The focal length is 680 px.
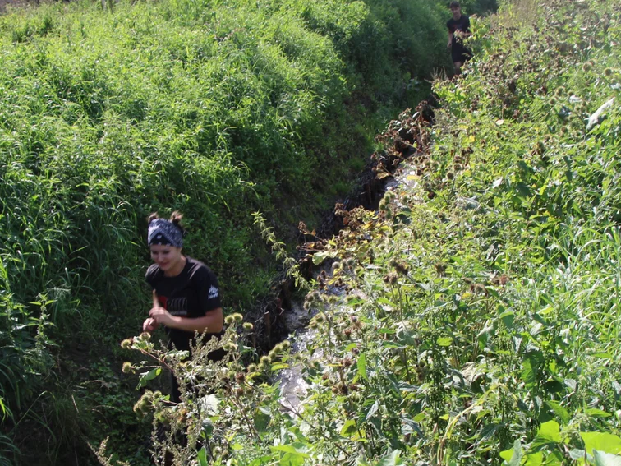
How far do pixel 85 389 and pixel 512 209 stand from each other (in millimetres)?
3226

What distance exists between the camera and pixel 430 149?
679cm

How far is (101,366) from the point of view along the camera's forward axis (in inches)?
198

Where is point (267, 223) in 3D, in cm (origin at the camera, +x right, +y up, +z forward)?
(-46, 11, 736)

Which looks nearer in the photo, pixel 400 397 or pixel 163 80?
pixel 400 397

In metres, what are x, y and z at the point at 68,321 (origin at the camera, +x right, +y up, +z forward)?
(-1.79, -0.66, 5.04)

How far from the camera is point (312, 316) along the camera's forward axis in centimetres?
646

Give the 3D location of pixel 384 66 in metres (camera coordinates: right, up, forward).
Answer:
(1.40, 3.11, 12.78)

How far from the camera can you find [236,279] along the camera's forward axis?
6.52 m

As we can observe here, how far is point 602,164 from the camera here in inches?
176

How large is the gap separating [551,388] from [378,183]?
694cm

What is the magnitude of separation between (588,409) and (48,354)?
11.4ft

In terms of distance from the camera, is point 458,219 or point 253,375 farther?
point 458,219

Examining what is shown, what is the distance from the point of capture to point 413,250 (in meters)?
3.94

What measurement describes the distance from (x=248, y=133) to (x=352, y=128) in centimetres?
307

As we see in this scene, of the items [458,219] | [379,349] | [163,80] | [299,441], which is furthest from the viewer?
[163,80]

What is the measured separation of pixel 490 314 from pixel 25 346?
301 cm

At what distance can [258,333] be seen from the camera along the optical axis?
6.10 metres

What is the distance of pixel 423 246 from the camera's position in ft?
12.9

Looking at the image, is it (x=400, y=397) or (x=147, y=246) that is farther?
(x=147, y=246)

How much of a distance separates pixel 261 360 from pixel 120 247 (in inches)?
108

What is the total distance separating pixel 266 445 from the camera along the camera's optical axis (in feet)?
8.72

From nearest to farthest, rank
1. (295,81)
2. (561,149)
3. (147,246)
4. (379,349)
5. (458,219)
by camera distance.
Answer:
1. (379,349)
2. (458,219)
3. (561,149)
4. (147,246)
5. (295,81)
